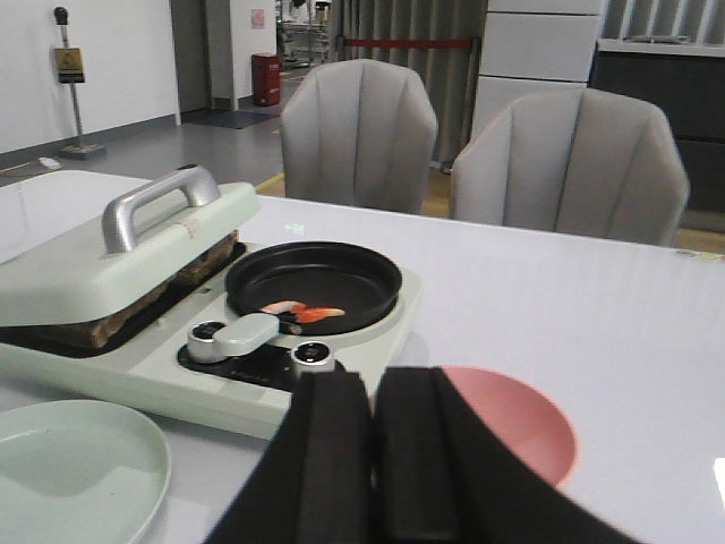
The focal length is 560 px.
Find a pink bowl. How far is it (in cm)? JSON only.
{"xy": [532, 431], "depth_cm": 38.1}
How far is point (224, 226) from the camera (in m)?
0.532
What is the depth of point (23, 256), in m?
0.483
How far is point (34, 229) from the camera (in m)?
0.819
